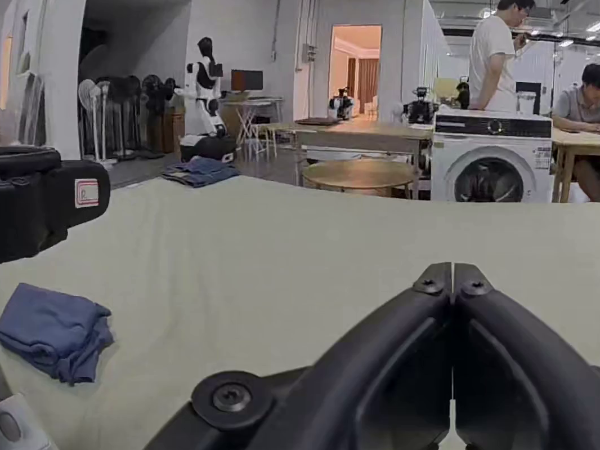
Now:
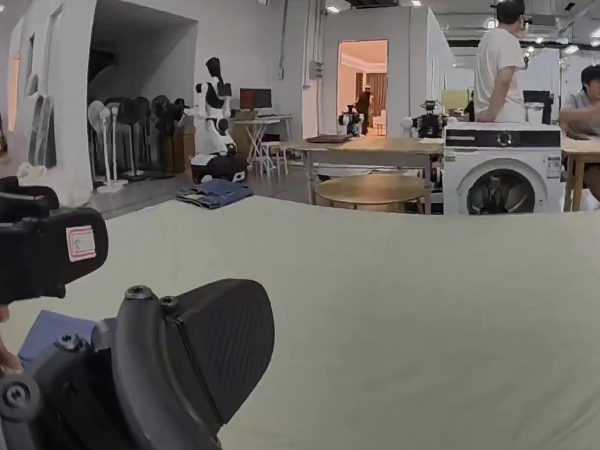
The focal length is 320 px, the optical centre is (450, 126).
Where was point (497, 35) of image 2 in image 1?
[490, 24]
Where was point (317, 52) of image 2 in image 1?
[310, 35]
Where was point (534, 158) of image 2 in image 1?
[524, 148]
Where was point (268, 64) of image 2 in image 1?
[261, 46]
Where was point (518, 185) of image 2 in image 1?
[506, 175]
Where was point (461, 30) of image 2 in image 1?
[456, 19]
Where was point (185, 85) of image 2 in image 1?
[176, 65]
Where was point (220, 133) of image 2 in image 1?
[210, 113]
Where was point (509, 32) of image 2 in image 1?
[503, 20]
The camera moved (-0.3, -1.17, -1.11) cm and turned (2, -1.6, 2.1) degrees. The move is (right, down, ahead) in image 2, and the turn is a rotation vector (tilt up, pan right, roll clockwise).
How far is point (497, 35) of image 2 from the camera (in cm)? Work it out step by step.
Same point in image 1: (490, 24)
Lens distortion: small
With the camera's turn undone = (490, 24) rotated by (-2, 1.6, -2.1) degrees = (495, 34)
Shift in x = 495 − 497 = -2 px, too small to triangulate
Estimated depth ≈ 208.8 cm
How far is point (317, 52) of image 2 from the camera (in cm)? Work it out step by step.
Same point in image 1: (310, 35)
Lens distortion: too large to triangulate
Estimated depth ≈ 627.7 cm
